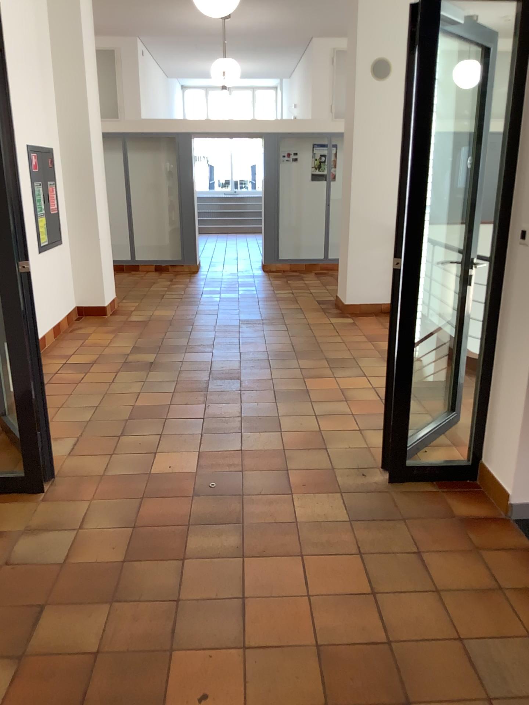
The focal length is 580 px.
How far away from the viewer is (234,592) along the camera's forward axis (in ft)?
7.50

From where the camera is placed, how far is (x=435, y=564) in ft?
7.99

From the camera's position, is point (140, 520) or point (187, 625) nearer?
point (187, 625)

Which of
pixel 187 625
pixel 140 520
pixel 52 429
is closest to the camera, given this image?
pixel 187 625

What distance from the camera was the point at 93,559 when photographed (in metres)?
2.48

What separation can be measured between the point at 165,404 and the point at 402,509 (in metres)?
1.92

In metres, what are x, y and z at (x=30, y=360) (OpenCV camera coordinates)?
(-1.12, 0.08, 2.81)

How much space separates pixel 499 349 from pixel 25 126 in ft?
12.2

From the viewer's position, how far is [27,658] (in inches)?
77.7

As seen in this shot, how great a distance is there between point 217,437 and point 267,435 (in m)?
0.31

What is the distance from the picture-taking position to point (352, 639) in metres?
2.06

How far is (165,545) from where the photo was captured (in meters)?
2.58

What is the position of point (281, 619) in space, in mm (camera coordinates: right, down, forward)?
(65, 1008, 2143)

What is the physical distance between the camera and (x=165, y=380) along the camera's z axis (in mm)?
4590

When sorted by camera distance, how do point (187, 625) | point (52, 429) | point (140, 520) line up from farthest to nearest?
1. point (52, 429)
2. point (140, 520)
3. point (187, 625)

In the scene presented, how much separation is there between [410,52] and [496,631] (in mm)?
2397

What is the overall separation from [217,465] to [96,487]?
66cm

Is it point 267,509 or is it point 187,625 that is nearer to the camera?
point 187,625

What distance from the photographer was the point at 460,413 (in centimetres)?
358

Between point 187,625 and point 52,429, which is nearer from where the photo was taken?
point 187,625

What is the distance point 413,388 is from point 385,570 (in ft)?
6.08

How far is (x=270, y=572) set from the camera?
94.3 inches

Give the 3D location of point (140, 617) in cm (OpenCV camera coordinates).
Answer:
(-45, 101, 216)
